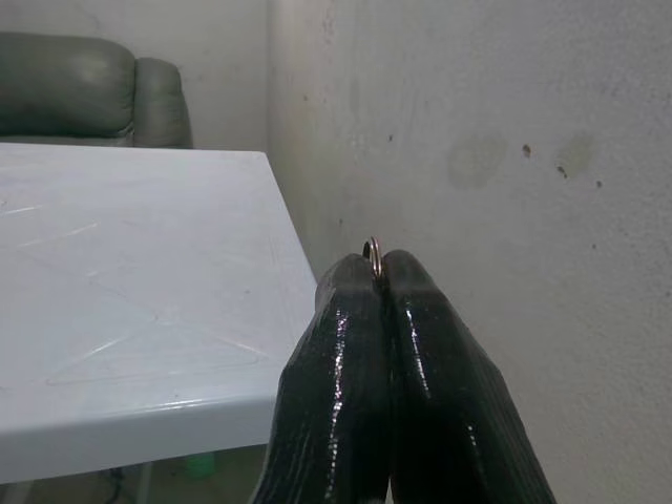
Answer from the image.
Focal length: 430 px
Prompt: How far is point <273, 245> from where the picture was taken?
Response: 46.9 cm

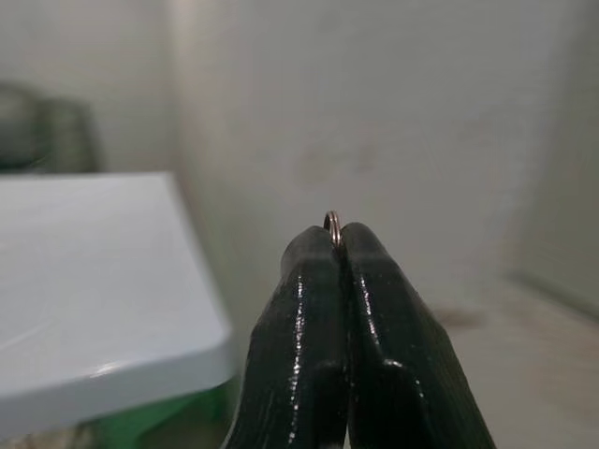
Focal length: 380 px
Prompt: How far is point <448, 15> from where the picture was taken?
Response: 25.5 cm

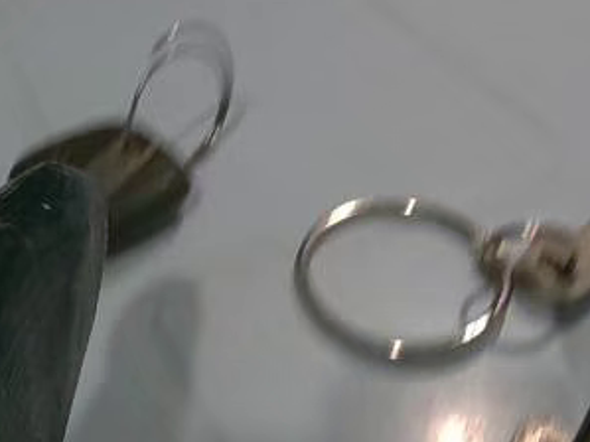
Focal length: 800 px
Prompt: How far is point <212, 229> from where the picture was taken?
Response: 17.5 cm

